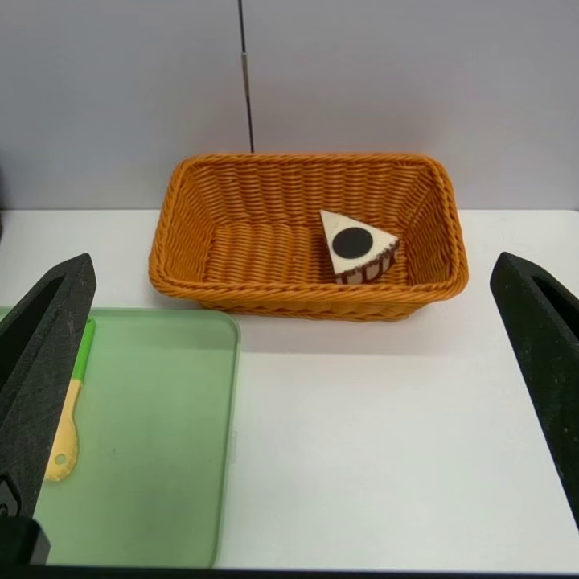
The true length of the orange basket, not its pixel size, is 0.296 meters.
From the camera's viewpoint, the closer of the orange basket and the pale green plastic tray is the pale green plastic tray.
For the orange basket, the width is 0.183 meters.
